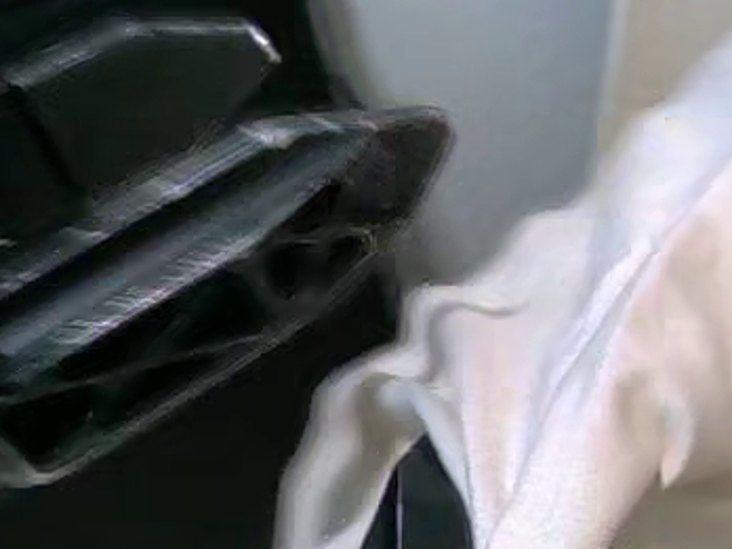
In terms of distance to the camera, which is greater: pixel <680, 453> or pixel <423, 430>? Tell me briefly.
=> In this photo, of pixel <680, 453> and pixel <423, 430>, the more distant one is pixel <423, 430>.
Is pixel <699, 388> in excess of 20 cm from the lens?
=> No
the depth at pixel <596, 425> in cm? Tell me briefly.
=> From the lens, pixel <596, 425> is about 7.7 cm away.
